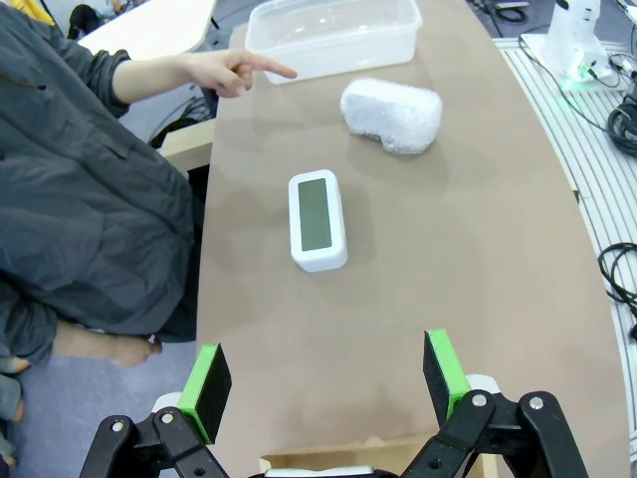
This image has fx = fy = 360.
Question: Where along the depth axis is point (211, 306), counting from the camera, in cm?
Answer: 51.4cm

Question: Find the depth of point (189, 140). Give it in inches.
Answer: 63.8in

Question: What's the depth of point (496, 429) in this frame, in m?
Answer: 0.084m

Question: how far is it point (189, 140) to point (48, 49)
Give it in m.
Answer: 1.254m

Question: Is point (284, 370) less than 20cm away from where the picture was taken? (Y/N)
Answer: N

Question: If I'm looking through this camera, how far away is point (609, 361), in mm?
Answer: 359mm

